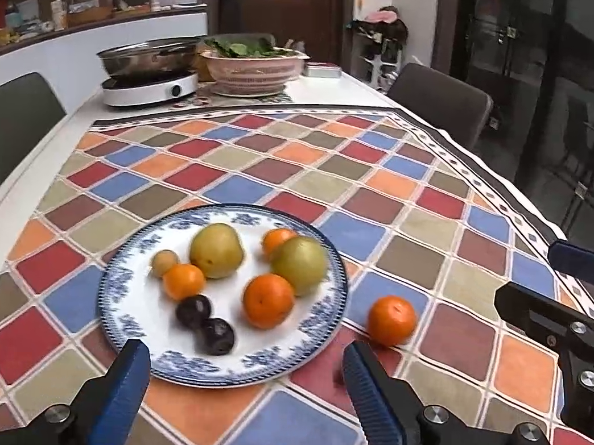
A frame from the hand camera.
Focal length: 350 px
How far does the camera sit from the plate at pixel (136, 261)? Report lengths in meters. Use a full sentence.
Relative to the camera, the plate at pixel (136, 261) sits at a depth of 0.327 m.
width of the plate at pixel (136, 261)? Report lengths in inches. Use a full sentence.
Width-wise, the plate at pixel (136, 261) comes in at 8.5 in.
